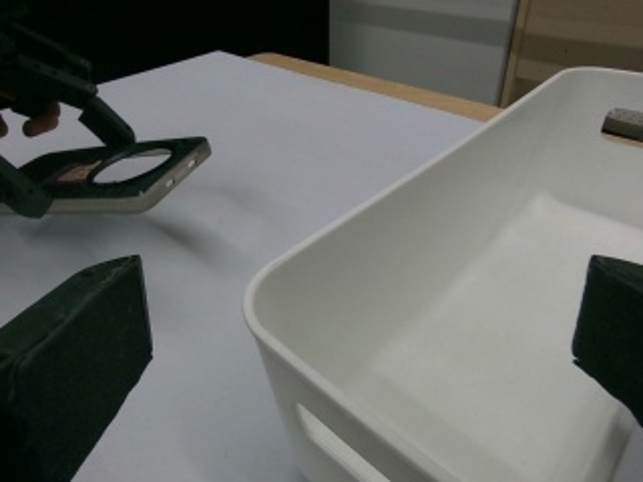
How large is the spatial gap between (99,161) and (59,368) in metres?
0.259

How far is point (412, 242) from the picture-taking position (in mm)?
201

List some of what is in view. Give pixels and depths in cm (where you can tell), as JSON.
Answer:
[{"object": "long white bin", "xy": [398, 189], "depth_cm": 17.3}, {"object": "case", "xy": [137, 165]}]

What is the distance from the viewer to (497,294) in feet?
0.819

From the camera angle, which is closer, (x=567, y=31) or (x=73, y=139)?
(x=73, y=139)

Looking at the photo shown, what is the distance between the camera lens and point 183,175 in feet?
0.843

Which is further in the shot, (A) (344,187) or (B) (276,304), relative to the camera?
(A) (344,187)

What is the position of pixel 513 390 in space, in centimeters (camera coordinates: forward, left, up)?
(20.2, -8.9, -6.9)

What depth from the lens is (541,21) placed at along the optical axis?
130.0 cm

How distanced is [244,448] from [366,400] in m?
0.058

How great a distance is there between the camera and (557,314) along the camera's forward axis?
9.28 inches

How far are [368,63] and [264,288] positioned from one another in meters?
1.763

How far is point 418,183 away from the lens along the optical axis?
0.183m

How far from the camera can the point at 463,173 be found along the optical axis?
21.1 cm

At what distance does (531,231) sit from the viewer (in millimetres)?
293

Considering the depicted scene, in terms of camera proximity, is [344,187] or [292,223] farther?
[344,187]

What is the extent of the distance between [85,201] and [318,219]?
0.152 meters

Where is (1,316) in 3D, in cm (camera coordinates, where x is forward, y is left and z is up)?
(26.0, 19.2, -4.5)
